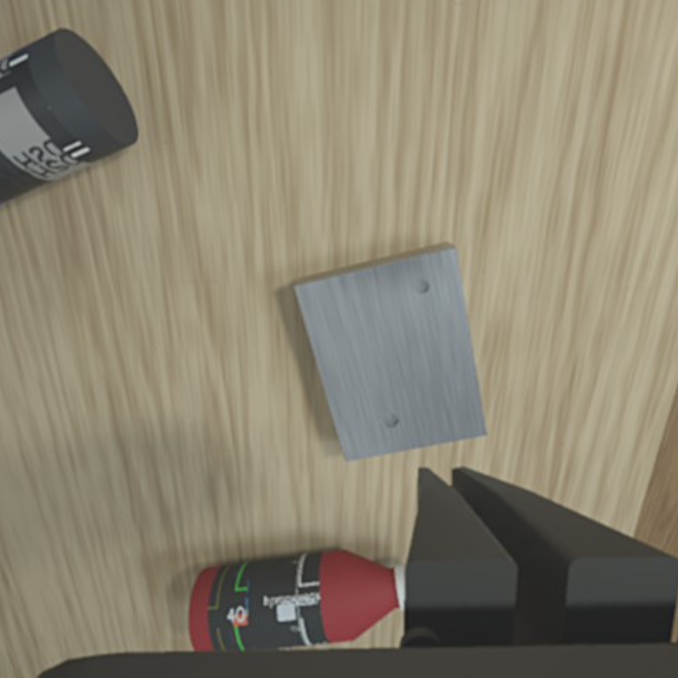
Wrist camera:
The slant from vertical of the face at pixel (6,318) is 90 degrees.
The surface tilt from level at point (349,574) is 77 degrees.
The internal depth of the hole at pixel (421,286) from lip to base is 0.4 centimeters.
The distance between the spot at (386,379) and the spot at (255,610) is 19.2 centimeters.
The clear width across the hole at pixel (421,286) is 0.8 centimeters.
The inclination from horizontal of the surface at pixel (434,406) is 0 degrees.
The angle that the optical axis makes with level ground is 70 degrees.
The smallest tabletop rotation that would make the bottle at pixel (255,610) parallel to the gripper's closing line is 11 degrees.
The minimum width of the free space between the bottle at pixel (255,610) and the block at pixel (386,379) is 8.4 centimeters.
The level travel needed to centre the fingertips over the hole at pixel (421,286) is 2.4 centimeters.
